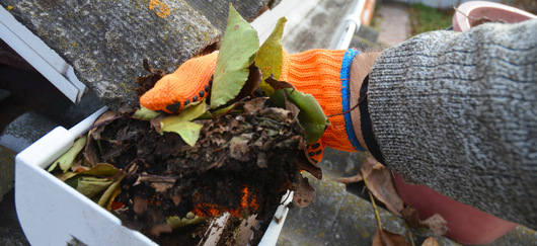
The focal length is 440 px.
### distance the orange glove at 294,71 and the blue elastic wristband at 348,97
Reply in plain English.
The distance from the orange glove at 294,71 to the blue elastic wristband at 348,97 is 2.0 inches.

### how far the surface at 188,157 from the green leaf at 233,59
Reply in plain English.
The Euclidean distance from the surface at 188,157 to the green leaf at 233,59 measures 2.9 inches.

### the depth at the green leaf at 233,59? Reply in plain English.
In camera coordinates, the green leaf at 233,59 has a depth of 12.0 inches.

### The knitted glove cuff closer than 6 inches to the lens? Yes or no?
No.

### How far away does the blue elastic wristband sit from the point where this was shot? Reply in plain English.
The estimated depth of the blue elastic wristband from the camera is 13.9 inches.

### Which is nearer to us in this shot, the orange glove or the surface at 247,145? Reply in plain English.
Between the orange glove and the surface at 247,145, the one closer to the camera is the surface at 247,145.

